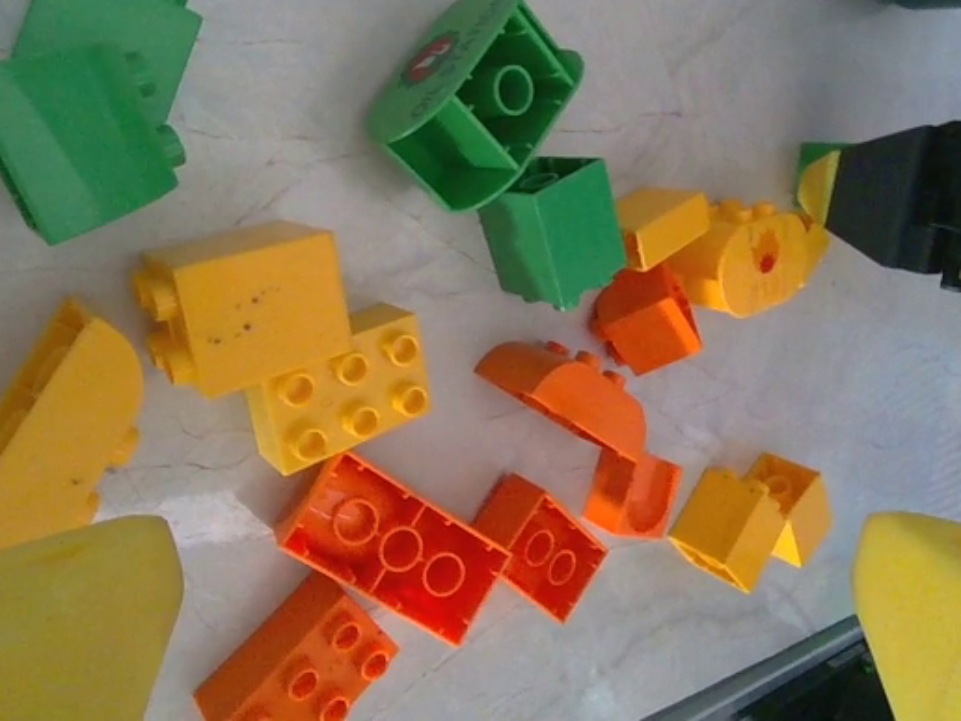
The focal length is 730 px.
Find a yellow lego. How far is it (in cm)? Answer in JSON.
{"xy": [21, 487], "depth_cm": 14.5}
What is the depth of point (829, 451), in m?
0.427
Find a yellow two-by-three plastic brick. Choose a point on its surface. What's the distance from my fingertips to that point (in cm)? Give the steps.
Where the fingertips would meet: pixel (515, 553), depth ≈ 9.3 cm
Yellow two-by-three plastic brick: pixel (323, 408), depth ≈ 19.7 cm
Ahead = object depth − fingertip depth = 19.7 − 9.3 = 10.4 cm
Right of the fingertips ≈ -5.1 cm
Down from the fingertips ≈ 0.1 cm
Straight-line distance = √(ahead² + right² + down²) = √(10.4² + (-5.1)² + 0.1²) = 11.6 cm
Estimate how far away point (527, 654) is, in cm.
29.0
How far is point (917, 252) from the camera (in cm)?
30.0
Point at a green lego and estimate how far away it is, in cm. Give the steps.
Pixel: (479, 92)
Opposite edges: (408, 170), (545, 30)
Span in the image = √((545 − 408)² + (170 − 30)²) = 196 px
Actual span ≈ 5.3 cm
Depth = focal length × actual span / span in the image = 730 × 5.3 / 196 = 19.7 cm
